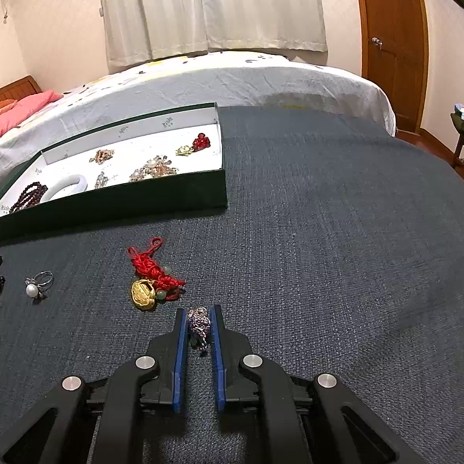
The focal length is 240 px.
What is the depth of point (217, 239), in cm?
17.2
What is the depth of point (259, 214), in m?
0.182
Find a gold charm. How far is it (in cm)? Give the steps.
Location: (142, 291)
Opposite edges: (143, 279), (143, 310)
Apparent size = 310 - 279 = 31 px
Physical size: about 2.0 cm
Distance from the camera = focal length * physical size / apparent size = 240 * 2.0 / 31 = 15.5 cm
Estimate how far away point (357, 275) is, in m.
0.132
